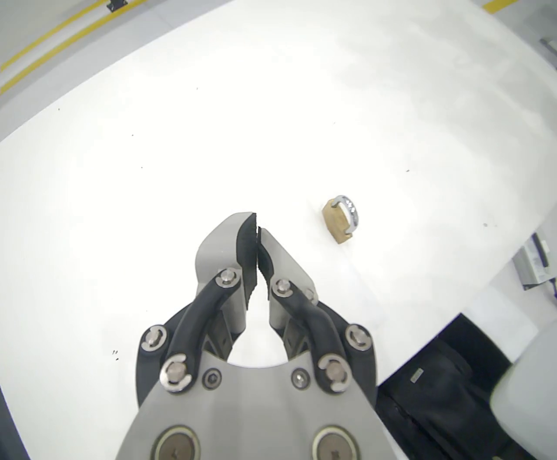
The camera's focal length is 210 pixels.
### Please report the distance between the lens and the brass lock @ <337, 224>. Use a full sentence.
In this image, the depth of the brass lock @ <337, 224> is roughly 21.5 cm.

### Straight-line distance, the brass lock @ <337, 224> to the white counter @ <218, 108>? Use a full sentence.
As the crow flies, the brass lock @ <337, 224> to the white counter @ <218, 108> is 23.1 cm.

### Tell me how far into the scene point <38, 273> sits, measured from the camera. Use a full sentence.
The distance from the camera to point <38, 273> comes out to 24.3 cm.

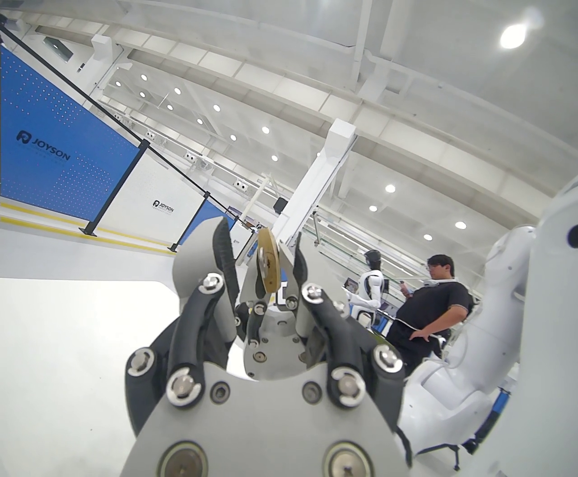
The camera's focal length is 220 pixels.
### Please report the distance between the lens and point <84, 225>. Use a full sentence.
In this image, the depth of point <84, 225> is roughly 214.7 cm.

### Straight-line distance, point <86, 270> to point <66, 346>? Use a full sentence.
As the crow flies, point <86, 270> to point <66, 346> is 171.3 cm.

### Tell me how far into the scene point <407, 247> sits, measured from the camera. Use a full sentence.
The distance from the camera to point <407, 247> comes out to 606.1 cm.

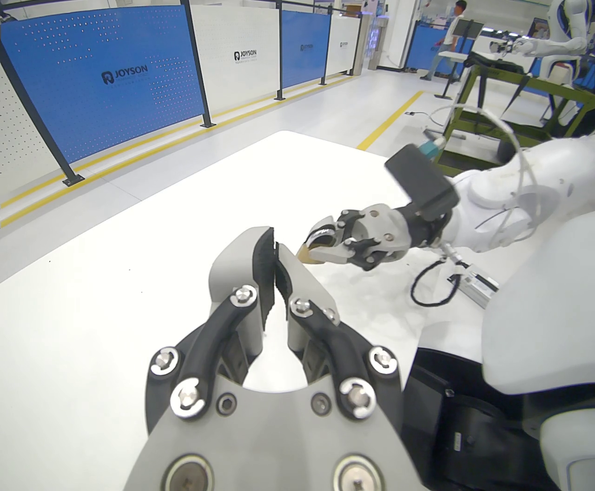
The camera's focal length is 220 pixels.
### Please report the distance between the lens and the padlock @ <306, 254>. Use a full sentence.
In this image, the depth of the padlock @ <306, 254> is roughly 29.9 cm.

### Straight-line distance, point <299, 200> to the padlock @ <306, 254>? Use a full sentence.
As the crow flies, point <299, 200> to the padlock @ <306, 254> is 24.3 cm.

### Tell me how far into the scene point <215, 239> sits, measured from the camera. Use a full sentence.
The distance from the camera to point <215, 239> comes out to 42.1 cm.

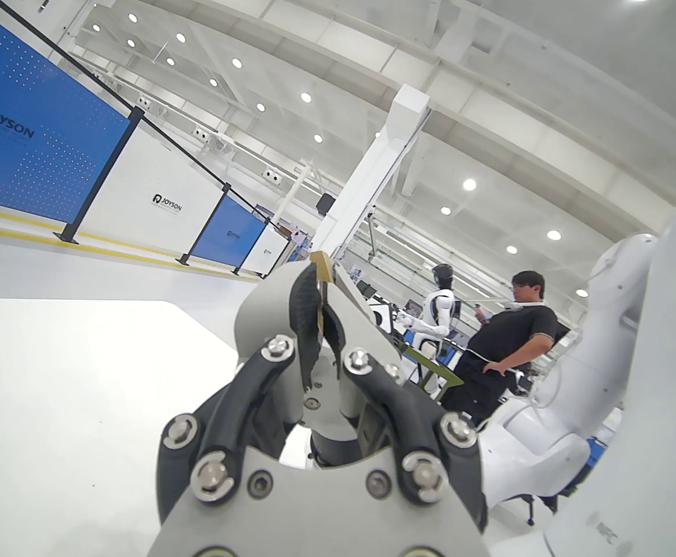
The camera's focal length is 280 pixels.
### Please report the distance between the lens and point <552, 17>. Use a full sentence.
In this image, the depth of point <552, 17> is roughly 253.0 cm.

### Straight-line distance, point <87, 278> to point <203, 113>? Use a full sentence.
As the crow flies, point <87, 278> to point <203, 113> is 618.2 cm.

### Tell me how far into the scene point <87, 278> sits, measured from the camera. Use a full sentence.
The distance from the camera to point <87, 278> comes out to 173.7 cm.

